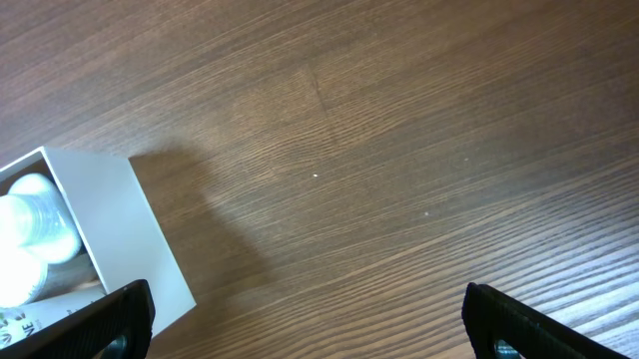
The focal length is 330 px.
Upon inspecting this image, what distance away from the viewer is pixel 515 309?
0.244 ft

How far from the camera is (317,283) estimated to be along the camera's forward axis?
13.32 inches

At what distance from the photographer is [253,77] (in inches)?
13.92

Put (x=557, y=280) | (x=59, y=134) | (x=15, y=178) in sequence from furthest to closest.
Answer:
(x=59, y=134)
(x=557, y=280)
(x=15, y=178)

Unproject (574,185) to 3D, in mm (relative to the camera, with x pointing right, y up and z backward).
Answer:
(253, -8, -315)

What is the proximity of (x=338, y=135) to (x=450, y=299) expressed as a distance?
0.202 m

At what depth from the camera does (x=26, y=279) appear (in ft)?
0.935

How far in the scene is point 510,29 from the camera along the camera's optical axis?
32.7 centimetres

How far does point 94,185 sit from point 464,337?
38.5 centimetres

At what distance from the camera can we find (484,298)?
85 mm

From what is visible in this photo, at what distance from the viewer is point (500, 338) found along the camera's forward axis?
8.0 cm

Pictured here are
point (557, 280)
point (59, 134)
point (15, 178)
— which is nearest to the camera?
point (15, 178)

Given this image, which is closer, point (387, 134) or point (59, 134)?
point (387, 134)

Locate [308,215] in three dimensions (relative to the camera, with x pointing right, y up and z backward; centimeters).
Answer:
(-0.9, -4.0, -34.2)

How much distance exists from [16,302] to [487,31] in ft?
1.682

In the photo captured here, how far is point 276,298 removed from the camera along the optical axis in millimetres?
342

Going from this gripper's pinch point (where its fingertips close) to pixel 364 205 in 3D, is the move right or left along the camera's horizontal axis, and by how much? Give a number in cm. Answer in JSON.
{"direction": "right", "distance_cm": 5.0}

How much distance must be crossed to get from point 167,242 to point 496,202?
35.0 centimetres

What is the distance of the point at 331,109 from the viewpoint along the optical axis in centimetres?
34.3

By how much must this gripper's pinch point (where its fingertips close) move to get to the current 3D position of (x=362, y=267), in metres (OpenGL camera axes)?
(0.048, -0.057, -0.239)

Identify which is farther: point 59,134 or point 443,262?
point 59,134

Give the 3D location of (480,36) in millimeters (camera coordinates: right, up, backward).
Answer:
(168, 146, -330)

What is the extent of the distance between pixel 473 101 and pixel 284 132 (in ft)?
0.649

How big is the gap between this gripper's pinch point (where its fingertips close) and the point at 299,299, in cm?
26.3

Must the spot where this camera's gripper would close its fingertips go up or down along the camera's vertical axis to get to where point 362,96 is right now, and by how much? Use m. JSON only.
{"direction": "up", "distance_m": 0.121}

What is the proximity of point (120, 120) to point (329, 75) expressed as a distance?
0.244m
